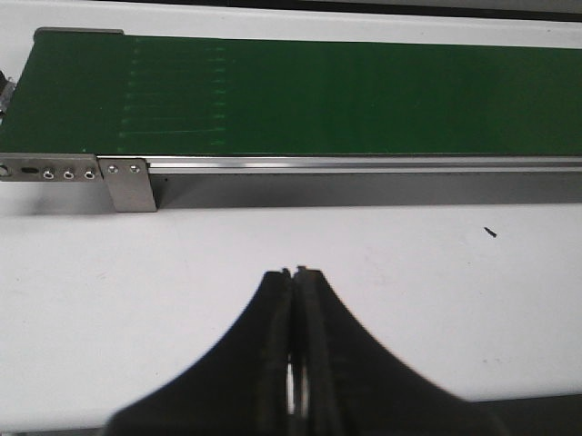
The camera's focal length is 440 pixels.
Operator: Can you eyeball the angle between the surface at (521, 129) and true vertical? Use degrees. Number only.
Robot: 90
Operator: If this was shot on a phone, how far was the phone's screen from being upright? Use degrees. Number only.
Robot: 56
